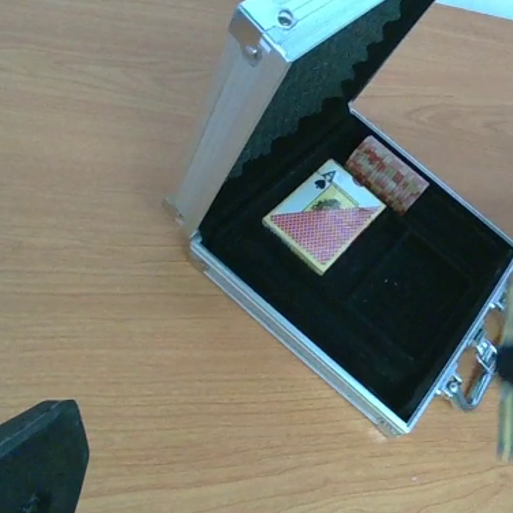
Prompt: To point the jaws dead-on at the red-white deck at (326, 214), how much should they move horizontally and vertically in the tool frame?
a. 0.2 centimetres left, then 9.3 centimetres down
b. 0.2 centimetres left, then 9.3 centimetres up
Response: a

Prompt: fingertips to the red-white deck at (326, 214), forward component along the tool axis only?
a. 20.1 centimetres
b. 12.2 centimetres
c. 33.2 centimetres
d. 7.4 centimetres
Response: c

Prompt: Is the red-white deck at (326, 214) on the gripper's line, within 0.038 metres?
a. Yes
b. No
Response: b

